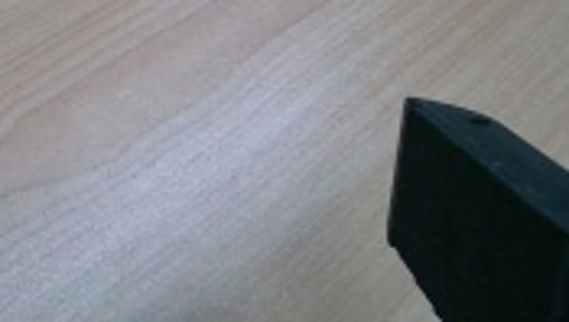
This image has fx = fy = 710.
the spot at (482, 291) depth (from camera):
8.8 centimeters.
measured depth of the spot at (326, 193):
15.2 centimeters.
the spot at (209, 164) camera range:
15.1 centimeters.
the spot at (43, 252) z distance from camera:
13.1 centimeters.
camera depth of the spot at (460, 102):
17.5 centimeters.
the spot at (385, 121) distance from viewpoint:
16.7 centimeters.
